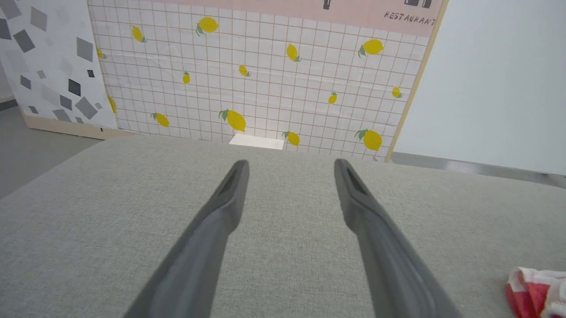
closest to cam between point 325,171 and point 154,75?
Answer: Point 325,171 sits closer.
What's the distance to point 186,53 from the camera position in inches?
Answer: Close to 28.9 inches.
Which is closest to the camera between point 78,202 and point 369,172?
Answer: I'd say point 78,202.
